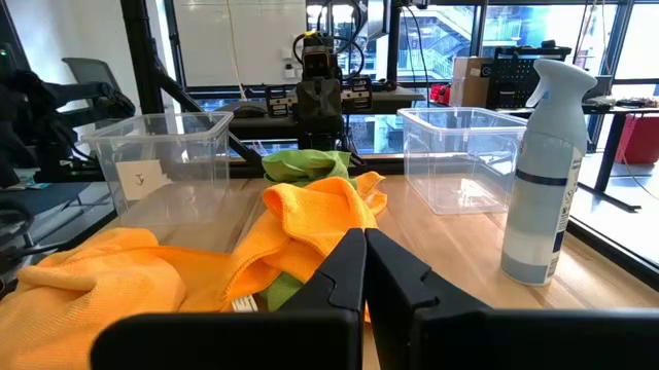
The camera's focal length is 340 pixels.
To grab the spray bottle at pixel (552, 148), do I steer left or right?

right

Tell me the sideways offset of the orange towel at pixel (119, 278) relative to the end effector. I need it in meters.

left 0.204 m

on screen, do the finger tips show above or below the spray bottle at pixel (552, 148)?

below

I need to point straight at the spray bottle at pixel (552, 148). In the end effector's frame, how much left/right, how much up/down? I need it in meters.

right 0.204 m, down 0.025 m

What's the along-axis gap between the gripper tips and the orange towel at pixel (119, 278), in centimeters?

15.2 cm

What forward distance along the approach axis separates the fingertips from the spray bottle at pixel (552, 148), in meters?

0.227 m

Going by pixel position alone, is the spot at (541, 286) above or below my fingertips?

below

